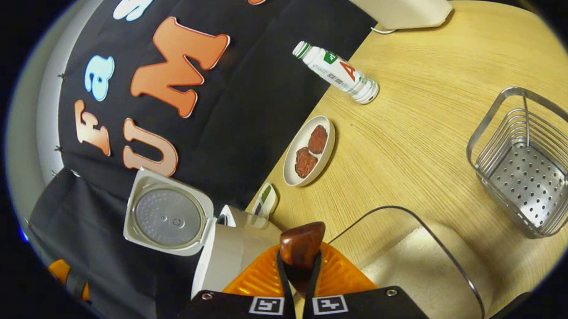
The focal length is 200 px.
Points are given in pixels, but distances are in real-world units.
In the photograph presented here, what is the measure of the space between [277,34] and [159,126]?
615mm

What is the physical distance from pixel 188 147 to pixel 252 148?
286 millimetres

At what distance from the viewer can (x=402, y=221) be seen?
0.20 meters

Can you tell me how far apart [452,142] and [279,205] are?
0.49 metres

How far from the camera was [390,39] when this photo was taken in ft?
1.21

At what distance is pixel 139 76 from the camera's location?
0.57 metres

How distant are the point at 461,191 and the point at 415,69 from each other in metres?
0.27

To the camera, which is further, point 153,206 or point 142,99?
point 142,99

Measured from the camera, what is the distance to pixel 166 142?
76.1 centimetres

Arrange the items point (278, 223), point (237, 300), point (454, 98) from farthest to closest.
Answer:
point (278, 223) > point (454, 98) > point (237, 300)

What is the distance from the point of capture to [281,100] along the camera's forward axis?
720mm

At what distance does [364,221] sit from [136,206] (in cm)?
50.4

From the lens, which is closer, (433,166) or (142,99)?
(433,166)

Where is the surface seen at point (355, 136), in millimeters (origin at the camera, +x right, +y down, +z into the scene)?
(143, -52, 379)

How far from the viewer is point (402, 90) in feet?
0.96

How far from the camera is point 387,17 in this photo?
0.975 ft

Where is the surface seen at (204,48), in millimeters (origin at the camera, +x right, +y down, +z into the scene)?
(-289, -440, 565)

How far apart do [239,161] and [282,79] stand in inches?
16.94

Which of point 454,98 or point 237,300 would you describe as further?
point 454,98

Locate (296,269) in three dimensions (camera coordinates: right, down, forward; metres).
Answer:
(0.007, 0.077, 0.106)

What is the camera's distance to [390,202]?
23.7cm

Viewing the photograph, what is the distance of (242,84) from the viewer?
0.67m

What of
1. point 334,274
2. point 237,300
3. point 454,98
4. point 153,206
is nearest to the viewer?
point 237,300
